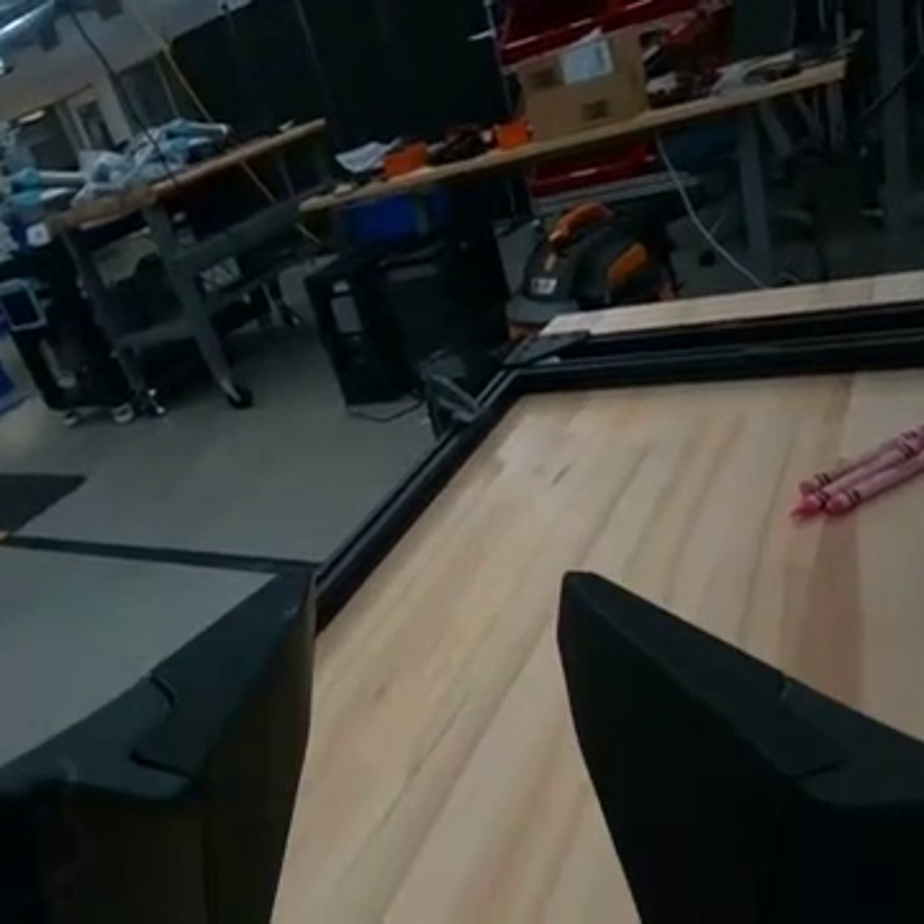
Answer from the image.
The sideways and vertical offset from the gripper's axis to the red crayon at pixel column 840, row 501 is 236 mm right and 109 mm down.
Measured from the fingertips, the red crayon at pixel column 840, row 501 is 402 mm away.
